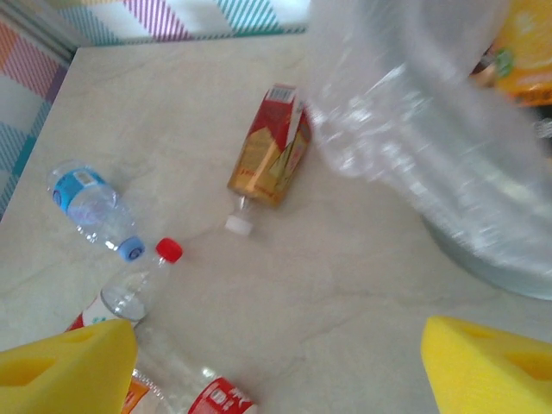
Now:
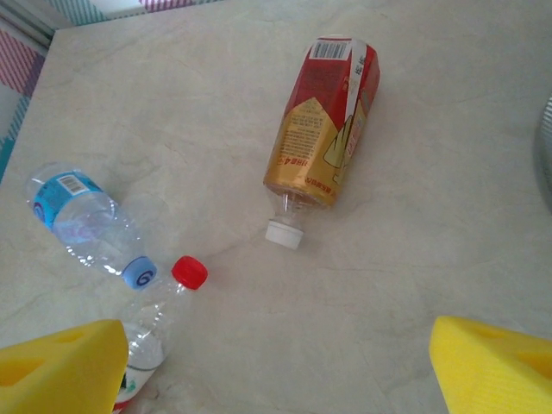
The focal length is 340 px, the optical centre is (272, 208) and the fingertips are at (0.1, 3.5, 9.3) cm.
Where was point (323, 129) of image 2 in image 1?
[269, 151]
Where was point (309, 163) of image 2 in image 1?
[257, 175]
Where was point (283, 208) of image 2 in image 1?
[240, 206]
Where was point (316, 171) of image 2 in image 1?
[262, 180]
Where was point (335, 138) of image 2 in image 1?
[278, 158]
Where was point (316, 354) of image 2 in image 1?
[256, 315]
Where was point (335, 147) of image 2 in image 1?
[277, 164]
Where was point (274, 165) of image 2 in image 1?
[234, 174]
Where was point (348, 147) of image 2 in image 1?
[288, 164]
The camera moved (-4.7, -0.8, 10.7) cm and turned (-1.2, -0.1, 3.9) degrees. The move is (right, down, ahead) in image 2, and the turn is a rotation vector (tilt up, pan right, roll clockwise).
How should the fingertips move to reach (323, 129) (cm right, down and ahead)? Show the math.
In image 1: (269, 151)
Lens distortion: small
Corrected for the turn = (269, 151) rotated by (1.2, 0.1, -3.9) degrees = (265, 144)
Disparity in x = 265 - 323 = -58 px
Pixels from centre = 265 - 272 = -7 px
Depth = (focal length * move right - pixels from centre * move ahead) / disparity = (340 * (-4.7) - (-7) * 10.7) / (-58) = (-1598 - (-74.9)) / (-58) = -1523.1 / (-58) = 26.3 cm
Right of the camera = (x - centre x) * depth / focal length = (323 - 272) * 26.3 / 340 = 3.9 cm
Down from the camera = (y - centre y) * depth / focal length = (129 - 208) * 26.3 / 340 = -6.1 cm
Offset = (right, down, depth) - fingertips = (3.9, -6.1, 26.3) - (0.1, 3.5, 9.3) = (3.8, -9.6, 17.0) cm
Between the fingers? no
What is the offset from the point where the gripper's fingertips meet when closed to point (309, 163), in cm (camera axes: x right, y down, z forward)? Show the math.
In image 1: (257, 175)
Lens distortion: small
Corrected for the turn = (257, 175) rotated by (1.2, 0.1, -3.9) degrees = (255, 169)
Disparity in x = 255 - 309 = -54 px
Pixels from centre = 255 - 272 = -17 px
Depth = (focal length * move right - pixels from centre * move ahead) / disparity = (340 * (-4.7) - (-17) * 10.7) / (-54) = (-1598 - (-181.9)) / (-54) = -1416.1 / (-54) = 26.2 cm
Right of the camera = (x - centre x) * depth / focal length = (309 - 272) * 26.2 / 340 = 2.9 cm
Down from the camera = (y - centre y) * depth / focal length = (163 - 208) * 26.2 / 340 = -3.5 cm
Offset = (right, down, depth) - fingertips = (2.9, -3.5, 26.2) - (0.1, 3.5, 9.3) = (2.8, -7.0, 16.9) cm
Between the fingers? no
